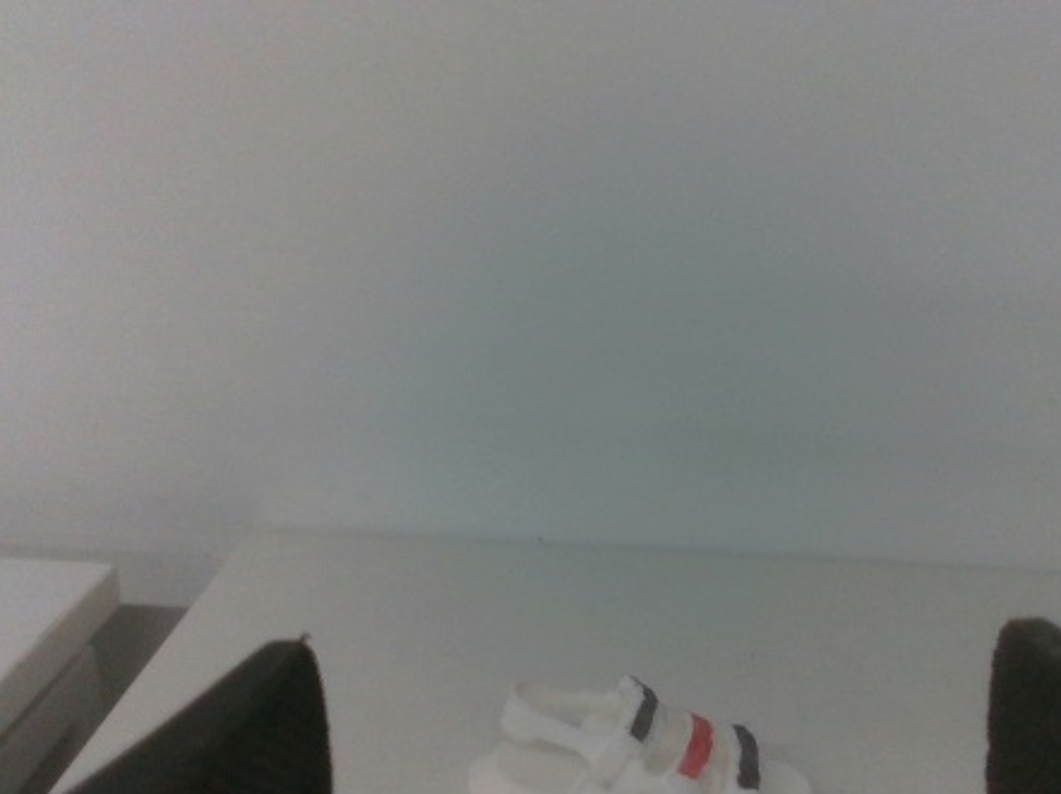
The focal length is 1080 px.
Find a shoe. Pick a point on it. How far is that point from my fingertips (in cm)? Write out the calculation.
Where the fingertips would meet: pixel (667, 698), depth ≈ 11.9 cm
Shoe: pixel (644, 768), depth ≈ 40.6 cm
Ahead = object depth - fingertip depth = 40.6 - 11.9 = 28.7 cm
Right of the fingertips ≈ 0.0 cm
Down from the fingertips ≈ 9.5 cm
Distance = √(ahead² + right² + down²) = √(28.7² + 0.0² + 9.5²) = 30.2 cm
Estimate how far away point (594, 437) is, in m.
0.659
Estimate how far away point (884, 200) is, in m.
0.604
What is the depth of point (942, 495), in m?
0.669
